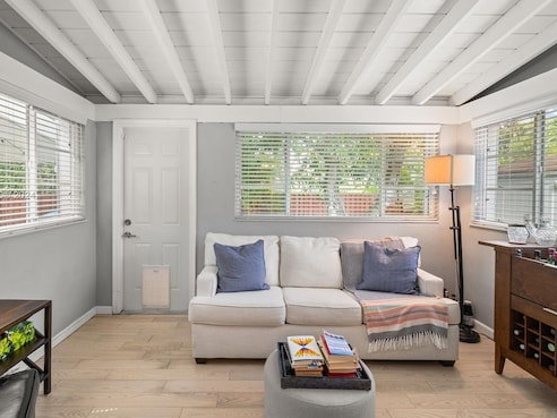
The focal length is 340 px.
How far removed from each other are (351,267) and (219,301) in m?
1.33

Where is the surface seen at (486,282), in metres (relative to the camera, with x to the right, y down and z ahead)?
(1.96, 0.69, 3.43)

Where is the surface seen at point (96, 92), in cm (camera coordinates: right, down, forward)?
(-199, -128, 353)

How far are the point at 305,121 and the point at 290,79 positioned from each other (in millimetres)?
530

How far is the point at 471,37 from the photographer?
256cm

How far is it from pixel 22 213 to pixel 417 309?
10.2ft

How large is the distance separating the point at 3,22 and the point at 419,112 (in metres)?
3.79

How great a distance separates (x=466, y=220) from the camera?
3.72 m

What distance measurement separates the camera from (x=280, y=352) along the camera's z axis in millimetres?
2093

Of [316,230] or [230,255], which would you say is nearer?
[230,255]

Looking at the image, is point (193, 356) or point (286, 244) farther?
point (286, 244)

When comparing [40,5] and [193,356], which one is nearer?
[40,5]

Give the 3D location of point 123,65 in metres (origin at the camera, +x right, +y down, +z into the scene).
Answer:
(-1.25, -1.16, 2.60)

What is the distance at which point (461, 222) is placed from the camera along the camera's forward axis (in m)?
3.79

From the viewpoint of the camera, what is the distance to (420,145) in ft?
12.6

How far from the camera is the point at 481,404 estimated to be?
2321 millimetres

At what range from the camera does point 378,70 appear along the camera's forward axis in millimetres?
3098

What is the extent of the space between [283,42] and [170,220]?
2.17 metres

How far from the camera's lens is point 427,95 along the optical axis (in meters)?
3.48

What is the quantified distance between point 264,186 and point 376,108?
4.83ft

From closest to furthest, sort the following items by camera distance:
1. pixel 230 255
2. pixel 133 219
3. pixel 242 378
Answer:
pixel 242 378 → pixel 230 255 → pixel 133 219

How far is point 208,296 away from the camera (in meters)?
2.80

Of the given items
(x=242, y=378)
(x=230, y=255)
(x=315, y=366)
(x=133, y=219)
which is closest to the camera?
(x=315, y=366)
